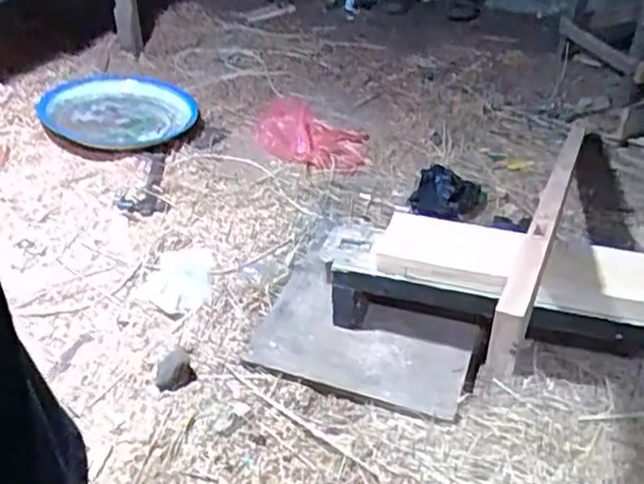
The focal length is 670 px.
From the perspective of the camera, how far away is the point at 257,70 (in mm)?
1928

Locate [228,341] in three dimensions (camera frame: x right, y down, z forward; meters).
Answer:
(-0.163, 0.173, 1.167)

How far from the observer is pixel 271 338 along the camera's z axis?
1.16 meters

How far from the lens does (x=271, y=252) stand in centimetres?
133.8

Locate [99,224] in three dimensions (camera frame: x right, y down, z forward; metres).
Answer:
(-0.457, -0.035, 1.382)

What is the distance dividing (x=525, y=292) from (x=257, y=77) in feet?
3.85

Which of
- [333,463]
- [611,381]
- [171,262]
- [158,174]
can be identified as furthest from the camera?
[158,174]

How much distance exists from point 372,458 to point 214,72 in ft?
4.25

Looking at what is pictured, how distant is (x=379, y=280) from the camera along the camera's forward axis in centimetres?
108.6

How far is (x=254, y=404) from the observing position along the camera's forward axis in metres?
1.05

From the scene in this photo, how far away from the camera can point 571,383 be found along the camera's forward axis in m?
1.12

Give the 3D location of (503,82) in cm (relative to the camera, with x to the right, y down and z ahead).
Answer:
(55.5, -49.0, 206.2)

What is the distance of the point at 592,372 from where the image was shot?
113.0 cm

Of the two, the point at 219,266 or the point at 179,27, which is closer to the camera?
the point at 219,266

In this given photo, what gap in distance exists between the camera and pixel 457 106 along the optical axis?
1897 mm

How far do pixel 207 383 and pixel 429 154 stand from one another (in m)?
0.87

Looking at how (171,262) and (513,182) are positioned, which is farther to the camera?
(513,182)

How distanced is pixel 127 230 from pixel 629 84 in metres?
1.72

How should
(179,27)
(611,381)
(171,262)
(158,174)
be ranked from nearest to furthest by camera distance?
(611,381) < (171,262) < (158,174) < (179,27)

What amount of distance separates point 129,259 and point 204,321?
0.22m

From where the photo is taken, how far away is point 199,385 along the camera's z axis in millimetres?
1075

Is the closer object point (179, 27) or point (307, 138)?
point (307, 138)

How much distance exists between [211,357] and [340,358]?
218 millimetres
